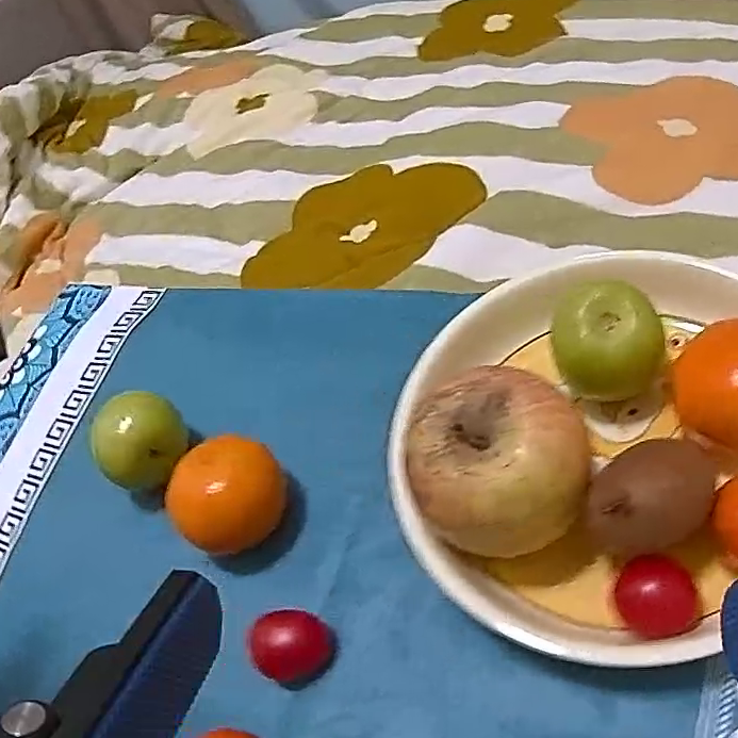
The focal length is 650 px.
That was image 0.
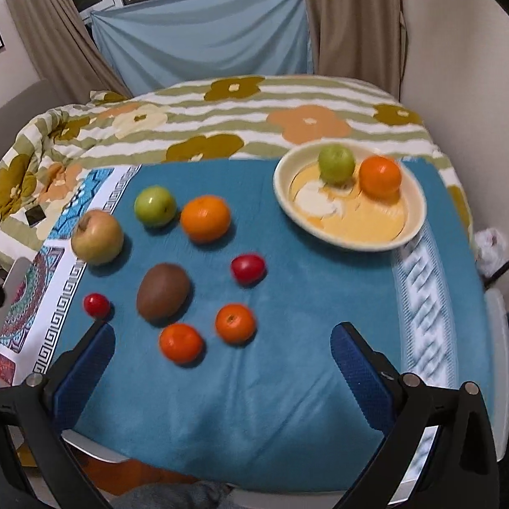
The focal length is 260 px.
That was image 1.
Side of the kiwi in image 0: right.
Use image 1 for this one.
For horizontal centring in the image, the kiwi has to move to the right.
